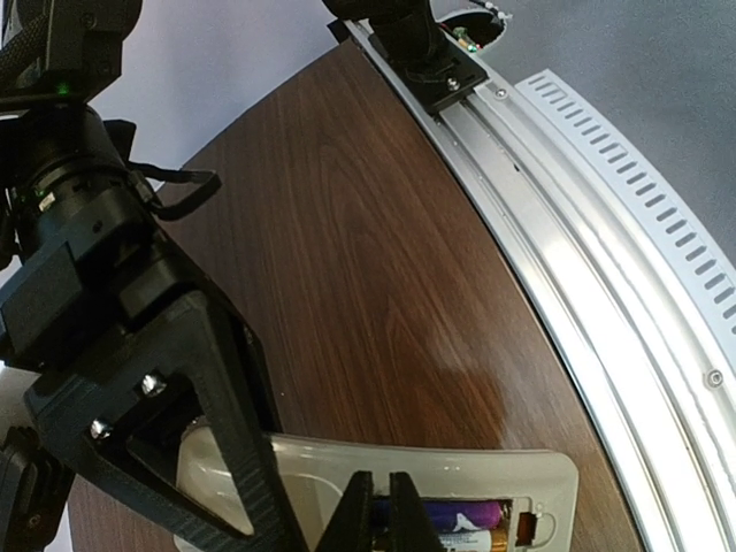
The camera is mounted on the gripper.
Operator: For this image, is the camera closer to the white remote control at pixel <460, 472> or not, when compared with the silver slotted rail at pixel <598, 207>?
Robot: Yes.
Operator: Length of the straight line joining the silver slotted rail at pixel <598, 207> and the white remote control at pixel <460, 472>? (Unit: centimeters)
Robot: That's roughly 20.9 centimeters.
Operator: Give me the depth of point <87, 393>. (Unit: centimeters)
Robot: Somewhere near 7.7 centimeters.
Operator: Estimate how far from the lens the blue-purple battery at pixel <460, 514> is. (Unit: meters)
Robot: The depth is 0.099 meters.
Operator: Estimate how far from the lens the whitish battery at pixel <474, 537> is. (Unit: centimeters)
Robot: Depth: 9.7 centimeters.
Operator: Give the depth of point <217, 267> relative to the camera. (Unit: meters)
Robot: I'd estimate 0.392 meters.
